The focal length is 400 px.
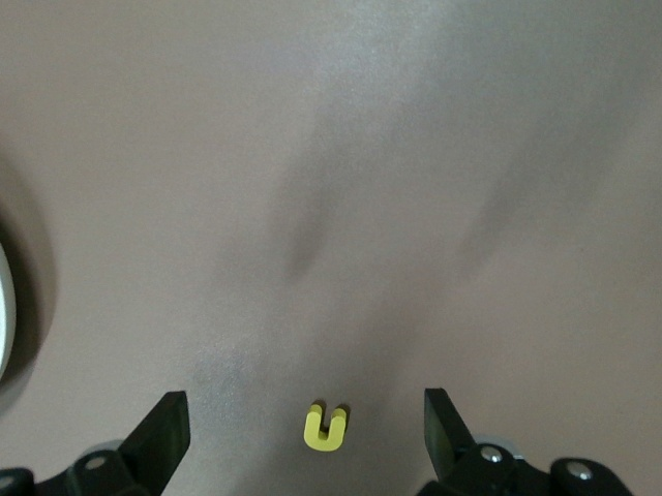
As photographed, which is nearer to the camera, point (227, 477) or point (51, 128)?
point (51, 128)

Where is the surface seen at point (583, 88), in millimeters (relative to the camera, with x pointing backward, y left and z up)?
(-202, -128, 82)

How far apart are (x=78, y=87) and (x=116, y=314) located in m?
0.127

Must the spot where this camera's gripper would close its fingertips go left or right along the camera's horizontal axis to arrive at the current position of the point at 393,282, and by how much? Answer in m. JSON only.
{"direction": "right", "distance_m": 0.044}

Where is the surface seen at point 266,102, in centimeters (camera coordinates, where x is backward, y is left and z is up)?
(-21.0, 3.5, 7.7)

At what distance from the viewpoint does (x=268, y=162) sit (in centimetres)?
21.5

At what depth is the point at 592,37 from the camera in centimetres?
19.8

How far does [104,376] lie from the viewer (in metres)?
0.240

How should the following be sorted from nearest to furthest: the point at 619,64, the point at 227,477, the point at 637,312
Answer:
the point at 619,64
the point at 637,312
the point at 227,477

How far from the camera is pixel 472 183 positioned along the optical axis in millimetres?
212

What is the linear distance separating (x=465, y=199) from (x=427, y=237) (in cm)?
2.8

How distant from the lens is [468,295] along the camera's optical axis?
22.3 cm

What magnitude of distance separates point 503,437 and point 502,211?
13.5cm

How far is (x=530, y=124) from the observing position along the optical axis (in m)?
0.206

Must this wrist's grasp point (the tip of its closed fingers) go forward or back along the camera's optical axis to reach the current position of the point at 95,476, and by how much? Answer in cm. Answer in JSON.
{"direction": "back", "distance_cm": 6.6}

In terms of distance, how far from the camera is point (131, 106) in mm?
213

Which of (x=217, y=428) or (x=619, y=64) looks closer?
(x=619, y=64)

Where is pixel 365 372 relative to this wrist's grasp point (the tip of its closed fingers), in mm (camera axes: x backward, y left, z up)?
(-69, -30, -12)

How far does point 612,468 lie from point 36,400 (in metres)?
0.351

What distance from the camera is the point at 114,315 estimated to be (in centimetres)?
23.3

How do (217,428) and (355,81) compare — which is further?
(217,428)

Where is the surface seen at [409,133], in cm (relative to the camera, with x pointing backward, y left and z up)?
(-21.0, -4.0, 6.1)

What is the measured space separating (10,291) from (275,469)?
181mm

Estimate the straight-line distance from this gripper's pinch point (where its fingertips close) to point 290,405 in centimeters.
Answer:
8.4

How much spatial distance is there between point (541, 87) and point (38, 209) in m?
0.281

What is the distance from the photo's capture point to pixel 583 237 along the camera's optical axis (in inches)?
8.45

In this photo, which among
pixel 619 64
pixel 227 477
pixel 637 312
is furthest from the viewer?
pixel 227 477
